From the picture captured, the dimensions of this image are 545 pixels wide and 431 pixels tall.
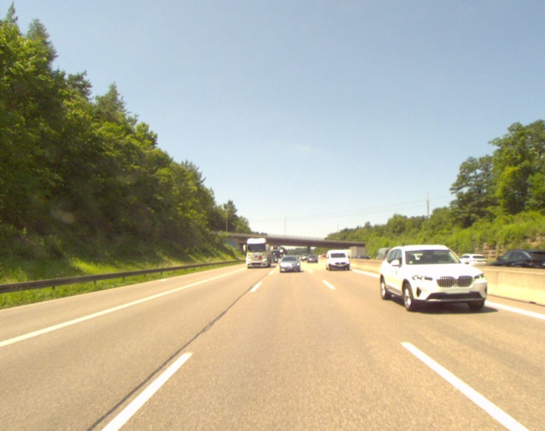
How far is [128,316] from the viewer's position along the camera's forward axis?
1242cm

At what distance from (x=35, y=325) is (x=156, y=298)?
20.6ft

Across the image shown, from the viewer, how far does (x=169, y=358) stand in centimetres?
721

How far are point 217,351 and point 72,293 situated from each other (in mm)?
14175

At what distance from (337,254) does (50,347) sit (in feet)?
112

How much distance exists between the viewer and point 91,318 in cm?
1240

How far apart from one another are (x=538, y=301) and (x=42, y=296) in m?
17.2

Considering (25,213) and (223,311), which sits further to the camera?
(25,213)

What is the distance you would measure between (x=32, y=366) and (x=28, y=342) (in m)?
2.35

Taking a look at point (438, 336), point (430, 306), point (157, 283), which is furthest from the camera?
point (157, 283)

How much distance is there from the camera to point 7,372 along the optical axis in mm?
6655

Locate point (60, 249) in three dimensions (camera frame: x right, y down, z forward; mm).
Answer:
(-13269, 2255, 28328)

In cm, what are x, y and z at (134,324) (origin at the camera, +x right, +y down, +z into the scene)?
(-342, 276, 1096)

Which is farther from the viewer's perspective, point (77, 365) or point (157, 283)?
point (157, 283)

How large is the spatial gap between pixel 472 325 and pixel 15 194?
32179mm

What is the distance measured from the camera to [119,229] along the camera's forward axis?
1860 inches

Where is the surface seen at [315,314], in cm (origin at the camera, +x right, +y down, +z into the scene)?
(114, 269, 1162)

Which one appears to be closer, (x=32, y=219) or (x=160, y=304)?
(x=160, y=304)

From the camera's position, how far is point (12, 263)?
71.7 feet

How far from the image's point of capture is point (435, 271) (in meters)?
12.2

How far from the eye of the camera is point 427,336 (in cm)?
816

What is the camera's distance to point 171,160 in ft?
252

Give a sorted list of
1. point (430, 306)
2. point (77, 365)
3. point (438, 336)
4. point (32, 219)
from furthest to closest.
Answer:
point (32, 219), point (430, 306), point (438, 336), point (77, 365)
